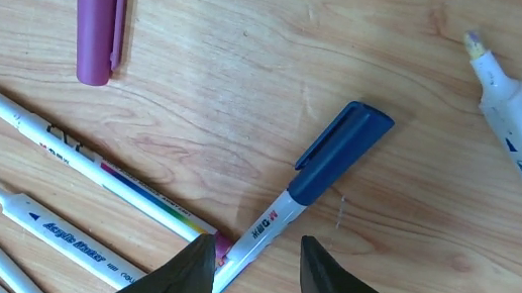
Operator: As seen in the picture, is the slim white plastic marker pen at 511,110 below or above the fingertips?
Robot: above
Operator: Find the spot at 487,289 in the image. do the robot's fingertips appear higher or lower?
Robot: higher
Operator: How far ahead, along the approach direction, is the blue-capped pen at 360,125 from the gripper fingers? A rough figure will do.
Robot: 12 millimetres
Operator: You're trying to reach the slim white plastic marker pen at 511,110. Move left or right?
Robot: right
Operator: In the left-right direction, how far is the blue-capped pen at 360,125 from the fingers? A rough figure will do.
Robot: right 33 millimetres
